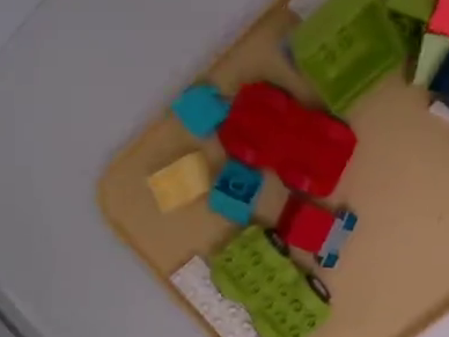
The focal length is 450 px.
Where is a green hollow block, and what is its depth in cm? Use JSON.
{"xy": [346, 48], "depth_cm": 32.0}
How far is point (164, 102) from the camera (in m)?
0.36
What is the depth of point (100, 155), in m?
0.38
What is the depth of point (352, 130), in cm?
34.8
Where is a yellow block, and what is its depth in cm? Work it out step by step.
Location: (178, 182)
Endpoints: (153, 196), (208, 169)
Span in pixels = sqrt((208 - 153)^2 + (196 - 169)^2) = 61 px
Physical span ≈ 4.9 cm
Distance from the camera = focal length * physical span / span in pixels = 450 * 4.9 / 61 = 36.1 cm
